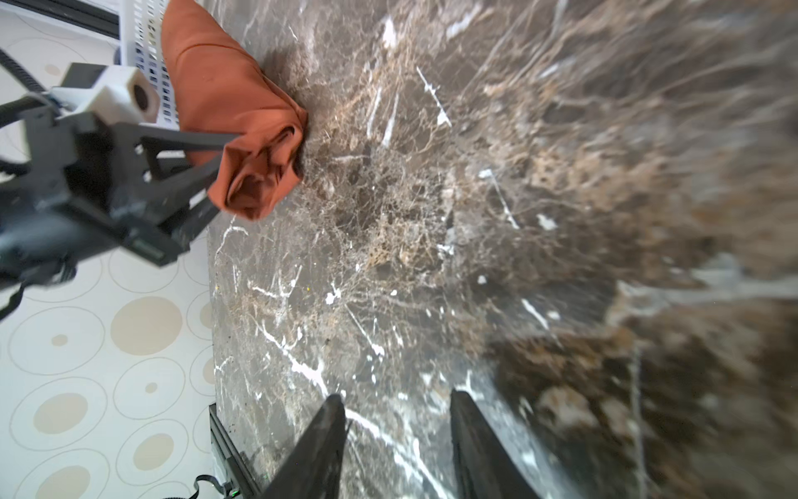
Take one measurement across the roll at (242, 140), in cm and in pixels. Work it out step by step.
Physical span ≈ 14.5 cm
Edges: (163, 60), (291, 189)
Span in pixels = √((291 - 163)² + (189 - 60)²) = 182 px
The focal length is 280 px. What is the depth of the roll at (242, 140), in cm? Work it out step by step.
Distance from the camera = focal length · physical span / span in pixels = 280 · 14.5 / 182 = 22.3 cm
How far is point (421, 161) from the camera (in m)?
0.12
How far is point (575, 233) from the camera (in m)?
0.08
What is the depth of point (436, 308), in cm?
12.1
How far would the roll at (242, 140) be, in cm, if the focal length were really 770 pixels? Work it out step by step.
Distance from the camera = focal length · physical span / span in pixels = 770 · 14.5 / 182 = 61.3 cm
